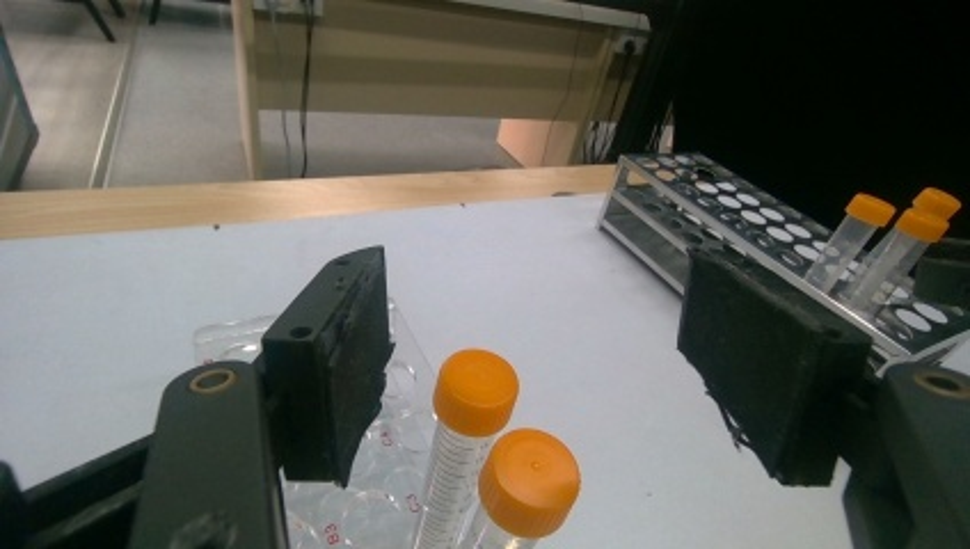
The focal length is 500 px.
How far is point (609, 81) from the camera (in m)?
1.744
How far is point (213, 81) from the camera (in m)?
2.440
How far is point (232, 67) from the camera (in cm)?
265.2
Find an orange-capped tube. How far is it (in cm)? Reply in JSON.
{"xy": [476, 387], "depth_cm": 12.3}
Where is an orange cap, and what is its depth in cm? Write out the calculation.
Location: (529, 470)
Opposite edges: (485, 461), (571, 504)
Apparent size = sqrt((571 - 485)**2 + (504 - 461)**2) = 96 px
Physical size ~ 2.0 cm
Distance = focal length * physical size / apparent size = 500 * 2.0 / 96 = 10.4 cm
